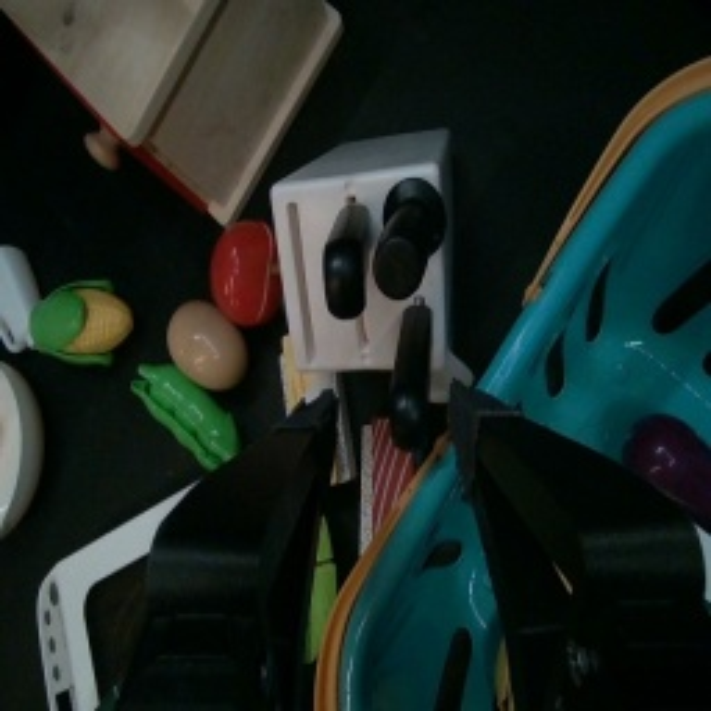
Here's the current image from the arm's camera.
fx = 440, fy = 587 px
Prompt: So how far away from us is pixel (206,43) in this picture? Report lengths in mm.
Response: around 242 mm

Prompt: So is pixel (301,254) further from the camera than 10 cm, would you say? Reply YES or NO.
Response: YES

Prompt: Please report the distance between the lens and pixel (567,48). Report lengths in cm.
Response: around 28.4 cm

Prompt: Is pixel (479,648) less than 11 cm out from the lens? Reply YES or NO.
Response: NO

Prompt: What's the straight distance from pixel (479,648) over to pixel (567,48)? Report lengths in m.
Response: around 0.287 m

